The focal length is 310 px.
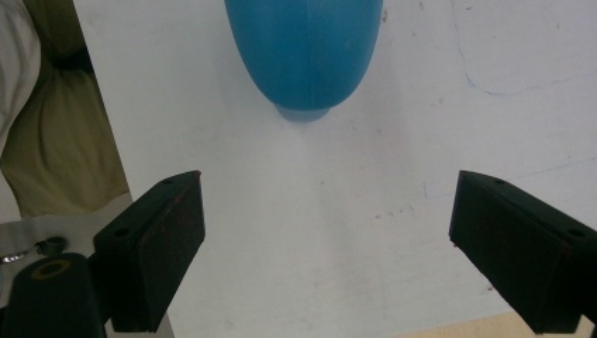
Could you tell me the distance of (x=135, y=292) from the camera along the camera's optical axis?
64 millimetres

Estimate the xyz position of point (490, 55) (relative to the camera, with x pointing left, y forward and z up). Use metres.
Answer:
(-0.161, 0.253, 0.094)

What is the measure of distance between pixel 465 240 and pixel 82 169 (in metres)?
0.40

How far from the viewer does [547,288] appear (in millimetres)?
63

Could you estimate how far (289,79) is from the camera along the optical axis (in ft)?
0.33

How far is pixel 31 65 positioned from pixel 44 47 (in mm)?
63

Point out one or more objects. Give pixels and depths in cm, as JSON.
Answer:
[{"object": "bottle", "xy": [306, 48], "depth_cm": 9.4}]

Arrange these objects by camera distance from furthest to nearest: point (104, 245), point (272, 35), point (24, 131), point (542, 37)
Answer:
point (24, 131) > point (542, 37) > point (272, 35) > point (104, 245)

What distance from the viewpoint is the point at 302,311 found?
0.911 ft

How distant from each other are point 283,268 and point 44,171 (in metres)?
0.28

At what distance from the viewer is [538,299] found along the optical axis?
0.07 metres

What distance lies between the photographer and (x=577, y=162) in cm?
26.5

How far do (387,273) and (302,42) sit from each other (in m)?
0.24

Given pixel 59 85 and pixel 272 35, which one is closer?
pixel 272 35

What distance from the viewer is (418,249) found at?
273mm

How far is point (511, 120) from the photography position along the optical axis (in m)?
0.26

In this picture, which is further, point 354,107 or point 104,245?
point 354,107

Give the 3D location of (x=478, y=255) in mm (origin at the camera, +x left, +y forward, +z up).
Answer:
(-50, 85, -24)
